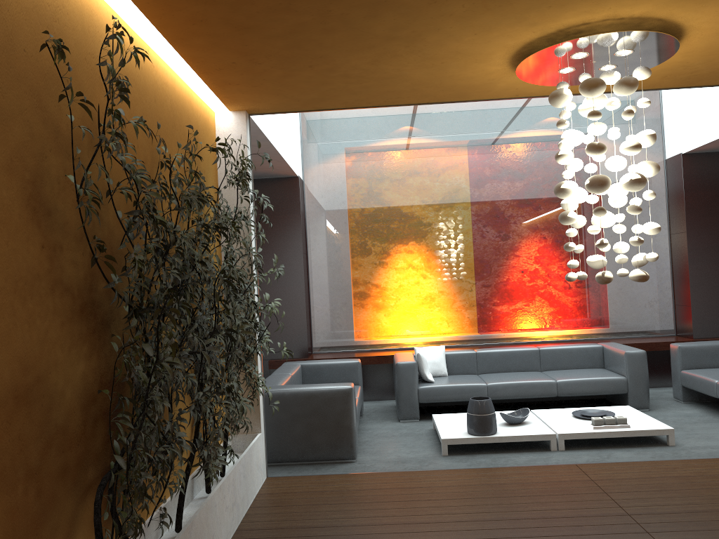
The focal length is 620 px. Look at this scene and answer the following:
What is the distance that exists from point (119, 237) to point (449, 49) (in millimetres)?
2304

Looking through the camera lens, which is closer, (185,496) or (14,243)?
(14,243)

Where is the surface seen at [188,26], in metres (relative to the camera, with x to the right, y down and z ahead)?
(-0.93, -1.32, 3.38)

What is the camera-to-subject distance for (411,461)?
536 cm

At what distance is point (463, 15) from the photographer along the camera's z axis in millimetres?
3428

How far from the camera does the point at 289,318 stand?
8.19 meters

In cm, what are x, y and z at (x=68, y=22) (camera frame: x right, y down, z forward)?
(-124, -105, 265)

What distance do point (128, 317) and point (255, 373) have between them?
76.1 inches

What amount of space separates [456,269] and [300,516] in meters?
5.03

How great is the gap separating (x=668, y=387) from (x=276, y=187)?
225 inches

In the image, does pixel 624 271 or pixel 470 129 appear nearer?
pixel 624 271

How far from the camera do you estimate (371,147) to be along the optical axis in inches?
342

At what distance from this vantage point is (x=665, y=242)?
8510mm

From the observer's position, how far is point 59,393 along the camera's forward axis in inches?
95.2

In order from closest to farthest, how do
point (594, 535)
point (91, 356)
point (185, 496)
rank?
point (91, 356), point (185, 496), point (594, 535)

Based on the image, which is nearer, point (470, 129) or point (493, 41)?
point (493, 41)

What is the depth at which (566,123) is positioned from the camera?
3.99 metres

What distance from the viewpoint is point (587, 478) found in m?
4.65

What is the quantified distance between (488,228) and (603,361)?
233 cm

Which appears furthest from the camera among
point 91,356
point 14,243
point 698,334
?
point 698,334

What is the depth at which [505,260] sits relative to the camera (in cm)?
858

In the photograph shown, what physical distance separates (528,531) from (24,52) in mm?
3584

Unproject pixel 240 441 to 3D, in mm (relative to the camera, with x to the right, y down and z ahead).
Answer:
(-948, 1368, 4962)
